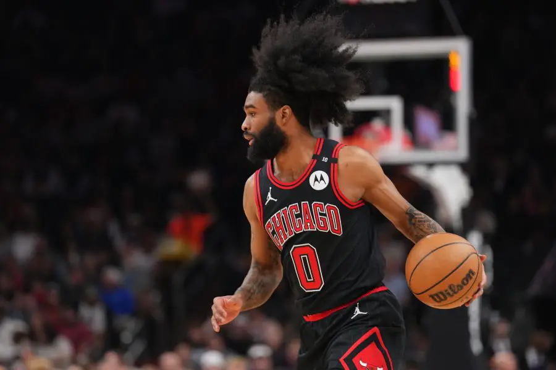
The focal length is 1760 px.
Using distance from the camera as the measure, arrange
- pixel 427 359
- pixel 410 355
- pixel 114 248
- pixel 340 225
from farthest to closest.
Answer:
1. pixel 114 248
2. pixel 410 355
3. pixel 427 359
4. pixel 340 225

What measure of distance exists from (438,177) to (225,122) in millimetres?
12153

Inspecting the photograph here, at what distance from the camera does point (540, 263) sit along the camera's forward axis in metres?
22.1

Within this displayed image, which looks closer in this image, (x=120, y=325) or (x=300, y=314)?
(x=300, y=314)

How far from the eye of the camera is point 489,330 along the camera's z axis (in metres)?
20.4

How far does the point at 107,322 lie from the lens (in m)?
22.6

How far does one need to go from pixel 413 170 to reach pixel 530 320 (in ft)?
12.8

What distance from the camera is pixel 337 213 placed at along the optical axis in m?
8.50

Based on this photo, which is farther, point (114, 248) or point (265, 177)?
point (114, 248)

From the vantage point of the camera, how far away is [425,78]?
20.3 m

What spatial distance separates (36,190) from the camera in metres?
28.0

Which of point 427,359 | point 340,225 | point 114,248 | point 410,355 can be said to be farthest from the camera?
point 114,248

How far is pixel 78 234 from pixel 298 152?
1712cm

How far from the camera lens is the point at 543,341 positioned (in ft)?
66.6

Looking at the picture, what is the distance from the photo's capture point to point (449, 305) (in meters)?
8.50

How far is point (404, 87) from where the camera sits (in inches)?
778

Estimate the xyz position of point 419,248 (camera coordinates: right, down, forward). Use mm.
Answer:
(683, 305, 8484)

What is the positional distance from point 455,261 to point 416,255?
24cm

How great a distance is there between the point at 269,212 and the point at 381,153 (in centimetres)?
888

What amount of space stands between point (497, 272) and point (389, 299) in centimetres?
1408

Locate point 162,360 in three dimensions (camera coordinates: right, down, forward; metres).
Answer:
(-1.30, 1.97, 19.78)

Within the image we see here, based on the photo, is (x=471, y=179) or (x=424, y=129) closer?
(x=424, y=129)

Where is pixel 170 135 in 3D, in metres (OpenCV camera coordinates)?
(-1.81, -0.84, 29.62)
